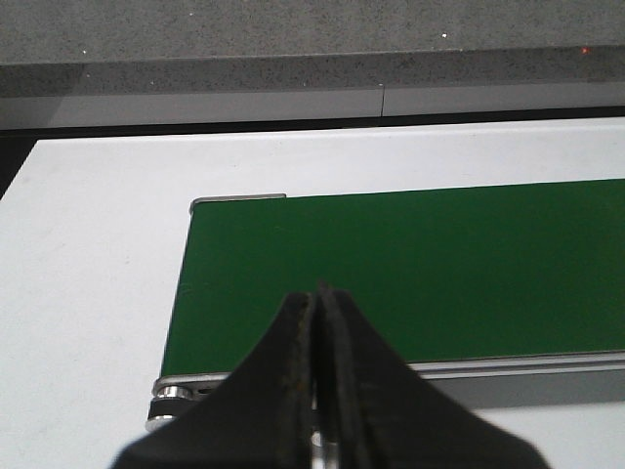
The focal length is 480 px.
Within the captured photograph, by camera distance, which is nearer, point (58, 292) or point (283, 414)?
point (283, 414)

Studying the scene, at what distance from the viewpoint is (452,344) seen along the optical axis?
29.9 cm

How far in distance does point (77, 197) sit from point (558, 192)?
1.506 ft

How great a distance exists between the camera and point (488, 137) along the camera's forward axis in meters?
0.55

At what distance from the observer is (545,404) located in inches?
13.34

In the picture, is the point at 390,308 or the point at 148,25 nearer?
the point at 390,308

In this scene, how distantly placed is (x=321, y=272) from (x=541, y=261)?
0.512 feet

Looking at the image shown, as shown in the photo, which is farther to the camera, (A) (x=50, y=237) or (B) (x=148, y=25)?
(B) (x=148, y=25)

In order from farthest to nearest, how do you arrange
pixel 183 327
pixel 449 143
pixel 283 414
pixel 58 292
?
pixel 449 143 → pixel 58 292 → pixel 183 327 → pixel 283 414

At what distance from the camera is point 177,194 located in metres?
0.50

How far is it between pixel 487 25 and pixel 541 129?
13.3 cm

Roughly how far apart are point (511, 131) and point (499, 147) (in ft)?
0.12

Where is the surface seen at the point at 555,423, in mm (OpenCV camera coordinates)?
(165, 144, 329)

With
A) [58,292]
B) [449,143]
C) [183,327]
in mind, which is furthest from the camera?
[449,143]

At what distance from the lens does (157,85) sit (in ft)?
1.76

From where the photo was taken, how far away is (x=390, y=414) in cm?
6.6

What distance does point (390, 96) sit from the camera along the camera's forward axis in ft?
1.82

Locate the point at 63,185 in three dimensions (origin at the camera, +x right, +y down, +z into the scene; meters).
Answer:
(-0.268, -0.030, 0.519)

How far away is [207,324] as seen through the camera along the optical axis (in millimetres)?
316

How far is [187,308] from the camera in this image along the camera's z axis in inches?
12.82

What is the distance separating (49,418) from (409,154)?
0.41 m

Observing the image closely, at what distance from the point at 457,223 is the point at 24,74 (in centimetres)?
47.9

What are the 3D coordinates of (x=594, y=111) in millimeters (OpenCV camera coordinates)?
(334, -120, 575)
